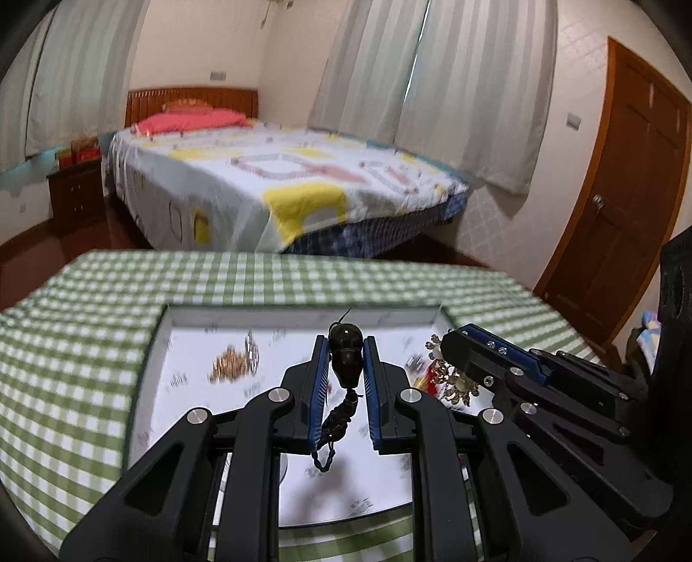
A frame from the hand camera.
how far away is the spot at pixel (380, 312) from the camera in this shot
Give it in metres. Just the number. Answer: 0.308
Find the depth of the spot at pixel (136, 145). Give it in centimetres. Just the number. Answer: 88.8
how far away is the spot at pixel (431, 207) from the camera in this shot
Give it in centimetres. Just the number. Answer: 112.3
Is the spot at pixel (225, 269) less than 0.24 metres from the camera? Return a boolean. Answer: false
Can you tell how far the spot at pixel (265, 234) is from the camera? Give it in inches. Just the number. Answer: 17.1
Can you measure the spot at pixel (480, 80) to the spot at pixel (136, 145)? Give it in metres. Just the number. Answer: 1.901
